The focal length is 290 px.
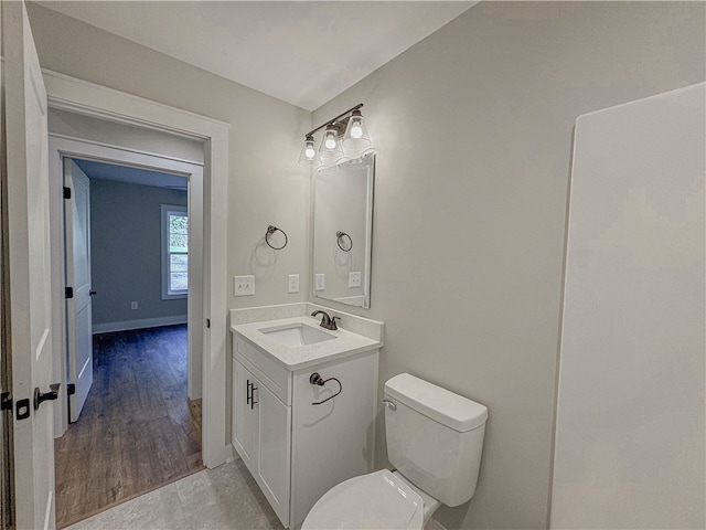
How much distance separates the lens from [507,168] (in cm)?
111

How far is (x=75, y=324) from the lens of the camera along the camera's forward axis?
2238 mm

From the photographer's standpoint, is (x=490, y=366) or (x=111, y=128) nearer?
(x=490, y=366)

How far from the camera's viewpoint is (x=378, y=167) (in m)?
1.64

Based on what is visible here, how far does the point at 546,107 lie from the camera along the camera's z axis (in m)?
1.00

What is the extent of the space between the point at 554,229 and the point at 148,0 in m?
1.87

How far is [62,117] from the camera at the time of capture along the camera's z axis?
194cm

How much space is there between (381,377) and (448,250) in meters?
0.81

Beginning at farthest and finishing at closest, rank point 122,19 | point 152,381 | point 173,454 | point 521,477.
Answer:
point 152,381 > point 173,454 > point 122,19 > point 521,477

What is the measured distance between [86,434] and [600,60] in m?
3.44

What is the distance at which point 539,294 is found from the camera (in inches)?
40.2

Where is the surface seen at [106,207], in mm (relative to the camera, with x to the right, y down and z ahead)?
(-3720, -874, 4414)

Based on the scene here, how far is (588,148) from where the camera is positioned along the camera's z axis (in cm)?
86

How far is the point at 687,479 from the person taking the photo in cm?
69

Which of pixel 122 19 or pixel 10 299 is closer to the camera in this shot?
pixel 10 299

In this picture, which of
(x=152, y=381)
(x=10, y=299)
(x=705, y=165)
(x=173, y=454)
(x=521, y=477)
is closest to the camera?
(x=705, y=165)

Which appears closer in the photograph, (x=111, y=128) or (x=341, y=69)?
(x=341, y=69)

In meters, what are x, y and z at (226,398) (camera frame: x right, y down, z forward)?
(-0.82, 0.86, 1.89)

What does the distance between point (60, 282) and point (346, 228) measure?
6.66ft

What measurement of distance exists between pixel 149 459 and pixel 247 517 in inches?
33.8

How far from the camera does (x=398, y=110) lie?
1520mm

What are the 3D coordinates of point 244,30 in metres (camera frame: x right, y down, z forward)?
(-0.52, -1.12, 1.40)

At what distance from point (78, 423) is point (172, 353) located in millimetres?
1574
